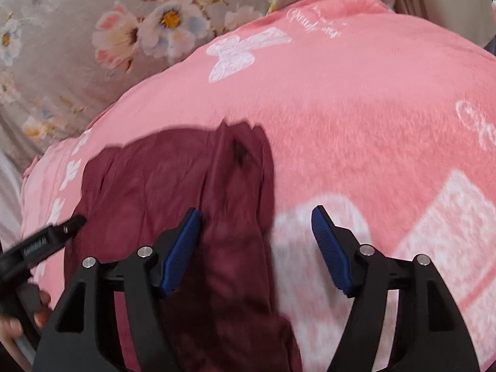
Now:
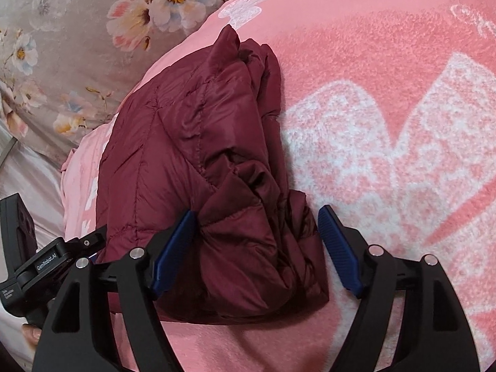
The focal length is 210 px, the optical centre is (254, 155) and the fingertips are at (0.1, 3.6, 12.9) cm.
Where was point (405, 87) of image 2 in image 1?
[400, 215]
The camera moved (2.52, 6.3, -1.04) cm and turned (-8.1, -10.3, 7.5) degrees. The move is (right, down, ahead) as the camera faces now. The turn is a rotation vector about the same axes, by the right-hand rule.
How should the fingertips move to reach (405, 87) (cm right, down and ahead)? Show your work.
Same point in image 1: (400, 215)
Lens distortion: too large to triangulate
Depth ≈ 11.9 cm
Right of the camera ≈ 11.0 cm
Down from the camera ≈ -5.0 cm
Offset = (right, down, depth) − fingertips = (11.0, -5.0, 11.9) − (0.1, 3.6, 12.9) = (10.9, -8.6, -1.0) cm
Is that point where the fingertips would close? no
